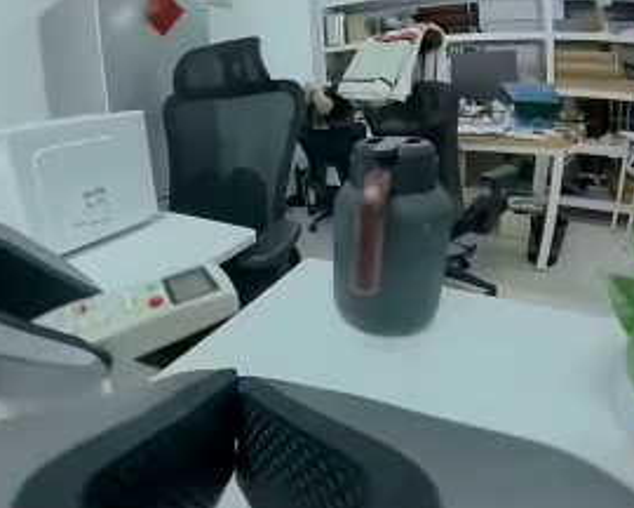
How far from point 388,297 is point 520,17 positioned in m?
4.314

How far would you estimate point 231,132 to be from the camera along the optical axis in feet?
3.415

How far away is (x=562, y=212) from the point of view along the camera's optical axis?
2.788 meters

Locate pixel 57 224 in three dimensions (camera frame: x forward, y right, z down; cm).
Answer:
(52.6, -45.9, -4.1)

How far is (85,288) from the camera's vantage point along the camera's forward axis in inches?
6.80

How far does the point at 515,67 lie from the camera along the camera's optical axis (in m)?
2.177

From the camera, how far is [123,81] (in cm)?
95.6

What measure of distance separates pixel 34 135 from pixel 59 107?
92.7 centimetres

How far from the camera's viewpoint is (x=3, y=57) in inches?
35.95

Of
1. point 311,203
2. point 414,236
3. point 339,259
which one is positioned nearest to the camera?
point 414,236

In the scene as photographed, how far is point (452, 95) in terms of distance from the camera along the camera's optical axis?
1.223m

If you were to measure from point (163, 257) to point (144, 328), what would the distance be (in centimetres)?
48.2

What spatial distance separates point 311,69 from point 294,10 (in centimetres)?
54.2

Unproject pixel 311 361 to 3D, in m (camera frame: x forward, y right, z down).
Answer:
(0.390, -0.004, 0.117)

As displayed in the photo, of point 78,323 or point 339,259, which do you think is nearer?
point 78,323

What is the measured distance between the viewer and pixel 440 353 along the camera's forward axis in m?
0.400

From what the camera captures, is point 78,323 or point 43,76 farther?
point 43,76
